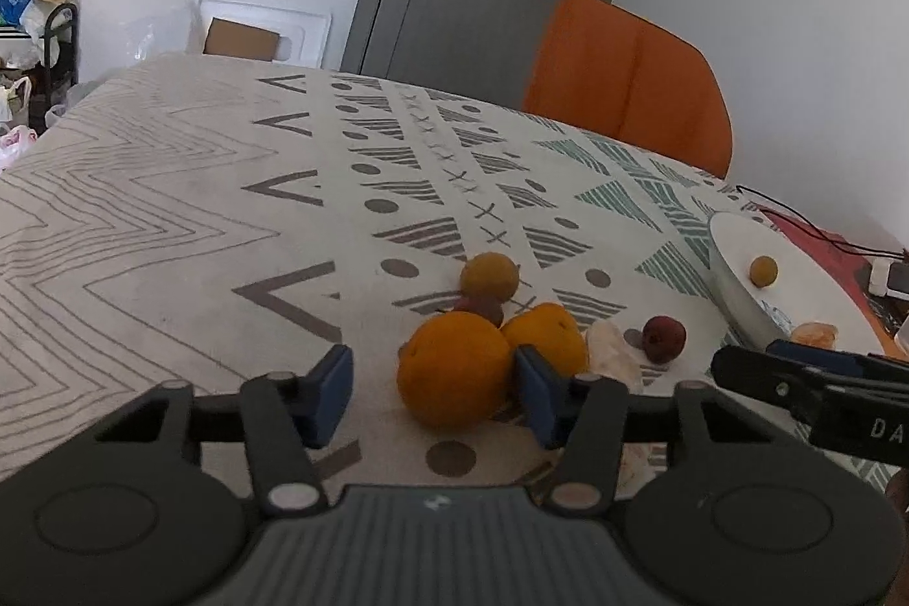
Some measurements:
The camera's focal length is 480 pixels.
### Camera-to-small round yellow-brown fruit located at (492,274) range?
about 218 mm

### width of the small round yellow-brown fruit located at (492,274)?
about 27 mm

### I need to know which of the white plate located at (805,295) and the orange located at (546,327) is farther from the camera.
the white plate

